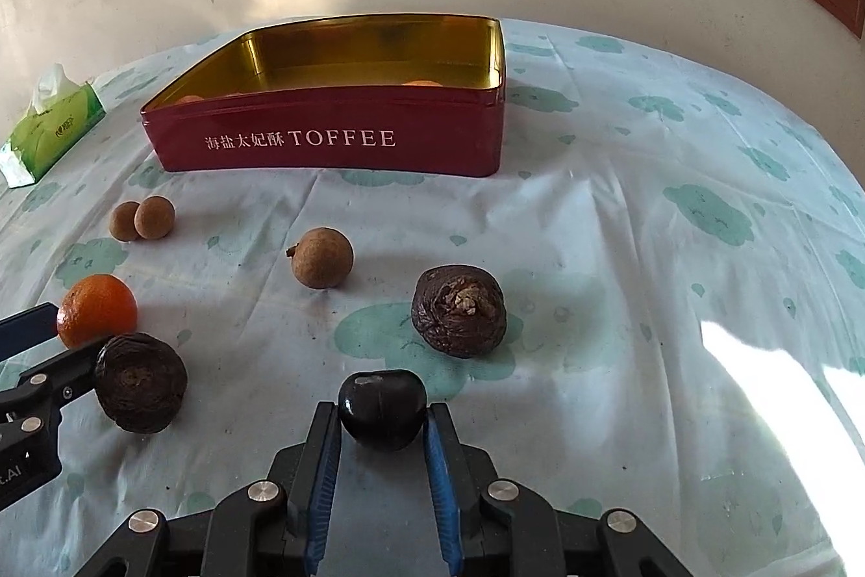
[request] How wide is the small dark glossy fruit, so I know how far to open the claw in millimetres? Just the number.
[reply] 26
